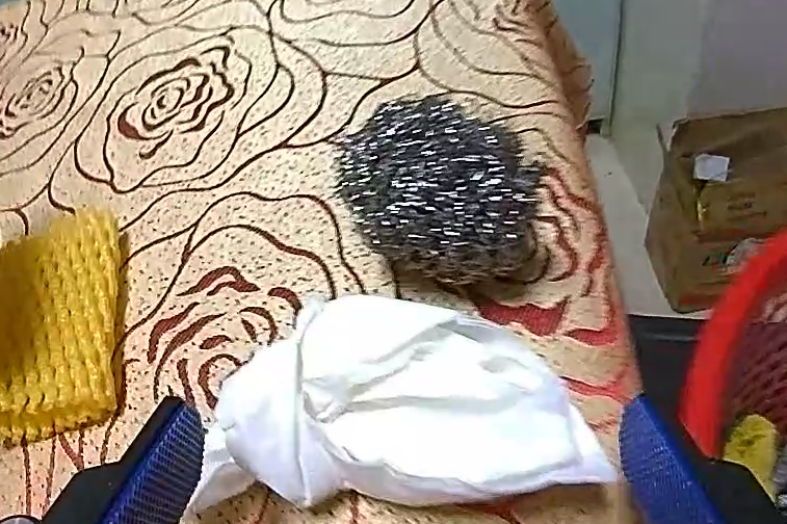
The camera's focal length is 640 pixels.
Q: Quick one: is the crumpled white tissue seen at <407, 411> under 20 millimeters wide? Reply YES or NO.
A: NO.
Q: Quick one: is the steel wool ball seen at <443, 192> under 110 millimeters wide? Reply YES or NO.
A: YES.
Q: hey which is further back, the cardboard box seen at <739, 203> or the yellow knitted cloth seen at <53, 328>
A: The cardboard box.
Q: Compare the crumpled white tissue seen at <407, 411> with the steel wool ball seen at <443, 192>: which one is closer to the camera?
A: The crumpled white tissue.
